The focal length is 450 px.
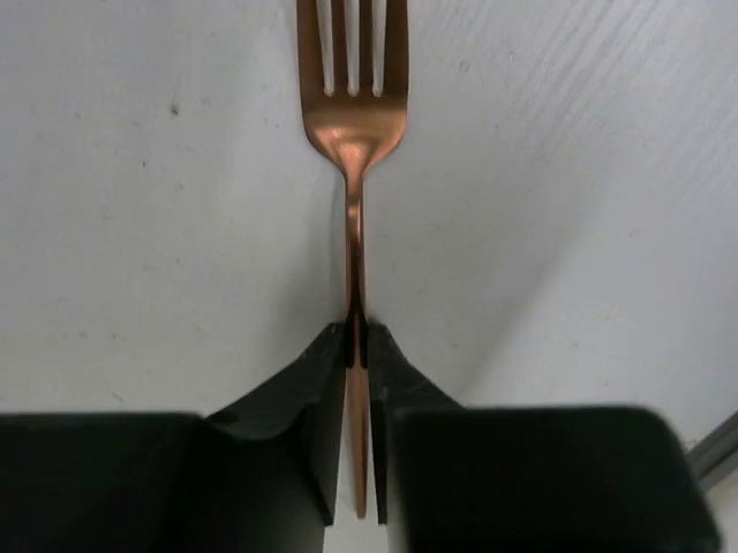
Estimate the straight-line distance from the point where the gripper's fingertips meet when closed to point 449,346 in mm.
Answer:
32

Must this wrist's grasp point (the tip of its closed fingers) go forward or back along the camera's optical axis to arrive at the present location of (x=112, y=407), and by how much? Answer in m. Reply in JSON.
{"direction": "forward", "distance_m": 0.019}

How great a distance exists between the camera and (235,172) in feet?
0.400

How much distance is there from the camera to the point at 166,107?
0.114 m

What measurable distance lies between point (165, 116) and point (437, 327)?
9.9 centimetres

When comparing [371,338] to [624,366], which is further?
[624,366]

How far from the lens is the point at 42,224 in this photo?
13.0 cm

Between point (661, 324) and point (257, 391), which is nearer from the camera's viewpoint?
point (257, 391)

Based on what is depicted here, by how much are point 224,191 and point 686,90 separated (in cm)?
12.1

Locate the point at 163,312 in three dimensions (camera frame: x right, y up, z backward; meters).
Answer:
(-0.068, -0.010, -0.146)

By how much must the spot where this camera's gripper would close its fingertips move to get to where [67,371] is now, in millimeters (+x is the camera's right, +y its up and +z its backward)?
(-103, -15, -10)

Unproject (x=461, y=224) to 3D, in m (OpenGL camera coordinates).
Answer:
(0.025, 0.017, -0.129)

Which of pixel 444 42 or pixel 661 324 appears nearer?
pixel 444 42

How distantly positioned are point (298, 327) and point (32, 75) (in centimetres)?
9.6

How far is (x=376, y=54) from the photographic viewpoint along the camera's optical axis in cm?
10.7

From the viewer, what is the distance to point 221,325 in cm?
14.8

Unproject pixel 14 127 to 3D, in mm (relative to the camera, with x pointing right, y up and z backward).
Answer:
(-93, 41, -117)

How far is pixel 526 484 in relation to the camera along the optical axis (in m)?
0.031

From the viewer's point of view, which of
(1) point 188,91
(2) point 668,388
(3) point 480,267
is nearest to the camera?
(1) point 188,91

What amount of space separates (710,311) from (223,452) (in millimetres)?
161

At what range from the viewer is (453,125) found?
0.377 ft

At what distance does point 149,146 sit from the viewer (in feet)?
0.389

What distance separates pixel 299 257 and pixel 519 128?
0.231 feet

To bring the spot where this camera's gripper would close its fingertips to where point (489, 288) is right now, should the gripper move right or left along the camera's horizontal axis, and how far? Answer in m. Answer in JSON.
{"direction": "right", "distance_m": 0.042}

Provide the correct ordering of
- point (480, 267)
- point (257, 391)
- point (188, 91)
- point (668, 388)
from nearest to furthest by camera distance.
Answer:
1. point (257, 391)
2. point (188, 91)
3. point (480, 267)
4. point (668, 388)

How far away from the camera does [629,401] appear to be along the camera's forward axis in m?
0.165

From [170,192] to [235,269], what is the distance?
28 mm
